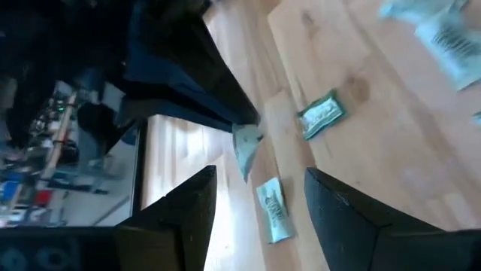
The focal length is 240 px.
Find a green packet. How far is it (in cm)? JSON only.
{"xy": [323, 114], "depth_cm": 23.7}
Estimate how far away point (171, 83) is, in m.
0.130
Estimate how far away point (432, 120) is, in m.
0.173
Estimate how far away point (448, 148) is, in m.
0.162
